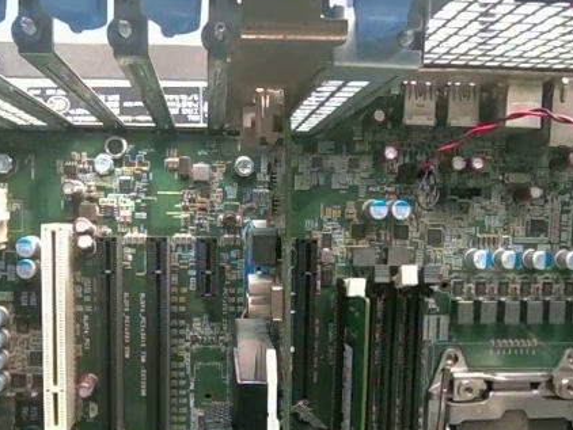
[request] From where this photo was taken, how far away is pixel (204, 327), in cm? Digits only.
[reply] 22.4
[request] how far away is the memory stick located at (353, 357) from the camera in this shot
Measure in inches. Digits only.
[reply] 8.3
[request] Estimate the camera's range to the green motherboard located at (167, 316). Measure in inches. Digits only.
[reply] 8.6
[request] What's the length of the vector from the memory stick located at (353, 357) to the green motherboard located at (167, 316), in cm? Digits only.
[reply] 7.8
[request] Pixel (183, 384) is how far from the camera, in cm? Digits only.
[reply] 22.2
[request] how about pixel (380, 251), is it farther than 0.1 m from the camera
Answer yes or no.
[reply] Yes
